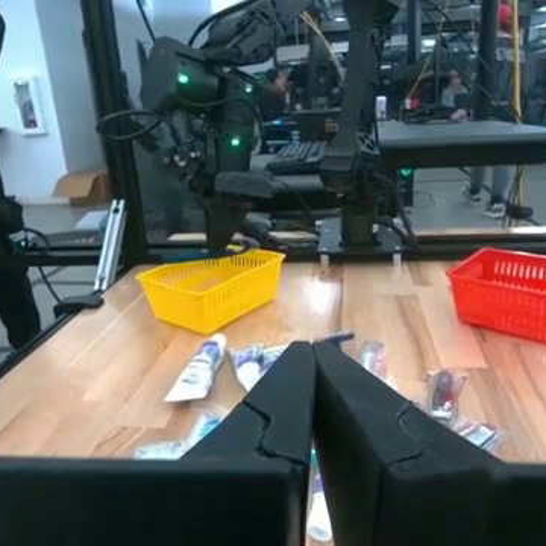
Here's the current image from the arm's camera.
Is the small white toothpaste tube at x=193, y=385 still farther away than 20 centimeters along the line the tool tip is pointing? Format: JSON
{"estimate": true}
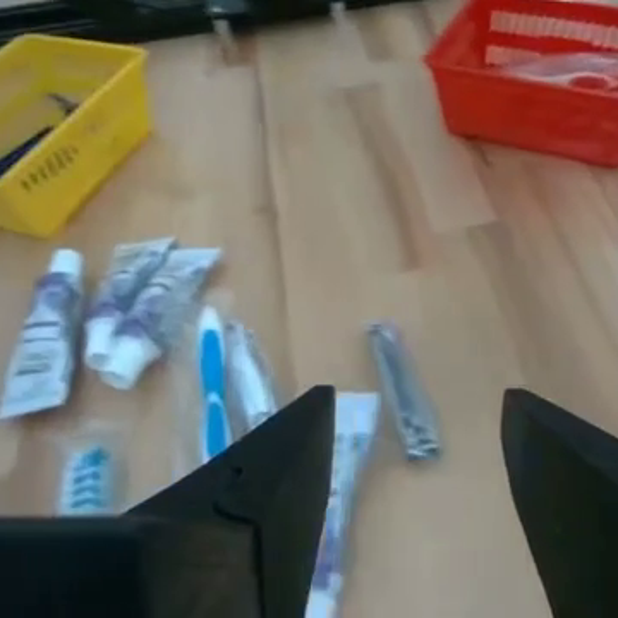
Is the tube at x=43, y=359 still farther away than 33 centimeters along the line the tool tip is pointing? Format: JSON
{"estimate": false}
